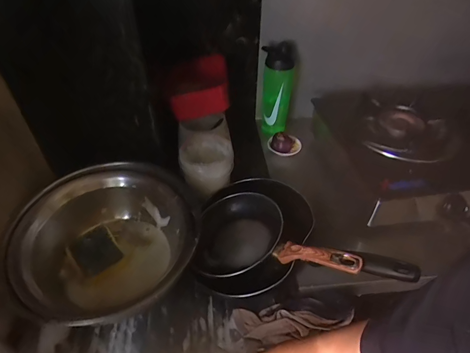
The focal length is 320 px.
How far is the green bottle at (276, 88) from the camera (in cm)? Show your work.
Opposite edges: (278, 42), (278, 132)
True span: about 24.0 cm
Span in pixels = 132 - 42 = 90 px
Distance from the camera = focal length * true span / span in pixels = 320 * 24.0 / 90 = 85.3 cm
